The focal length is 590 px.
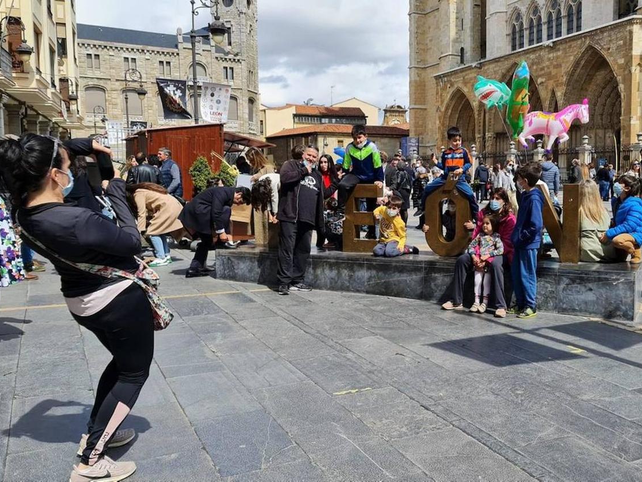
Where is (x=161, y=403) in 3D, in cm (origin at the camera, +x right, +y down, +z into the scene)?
(-105, 107, 392)

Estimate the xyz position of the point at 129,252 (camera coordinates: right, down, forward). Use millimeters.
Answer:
(-908, 53, 2805)

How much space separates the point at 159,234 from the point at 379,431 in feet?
22.8

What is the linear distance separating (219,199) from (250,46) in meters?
73.5

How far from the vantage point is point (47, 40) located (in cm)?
2632

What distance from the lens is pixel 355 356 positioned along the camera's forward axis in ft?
15.8

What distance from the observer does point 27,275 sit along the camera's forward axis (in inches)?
338

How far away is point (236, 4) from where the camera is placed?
75719 mm

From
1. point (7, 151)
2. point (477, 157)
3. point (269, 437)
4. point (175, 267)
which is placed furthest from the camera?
point (477, 157)

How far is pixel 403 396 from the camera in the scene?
3.97 metres

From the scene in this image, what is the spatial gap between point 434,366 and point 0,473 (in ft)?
9.69

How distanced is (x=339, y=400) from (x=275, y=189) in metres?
4.45

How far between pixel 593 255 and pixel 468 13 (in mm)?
41978

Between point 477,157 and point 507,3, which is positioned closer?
point 477,157

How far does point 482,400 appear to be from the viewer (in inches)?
153

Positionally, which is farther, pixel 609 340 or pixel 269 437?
pixel 609 340

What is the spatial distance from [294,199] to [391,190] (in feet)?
4.96

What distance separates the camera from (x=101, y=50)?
69.9 m

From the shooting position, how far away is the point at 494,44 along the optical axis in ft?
134

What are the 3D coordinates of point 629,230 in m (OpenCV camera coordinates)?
(3.22, -0.10, 6.17)

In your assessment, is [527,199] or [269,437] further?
[527,199]

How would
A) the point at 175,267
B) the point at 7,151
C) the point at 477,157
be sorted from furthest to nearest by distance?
the point at 477,157 > the point at 175,267 > the point at 7,151

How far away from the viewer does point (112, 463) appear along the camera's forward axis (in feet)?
9.72
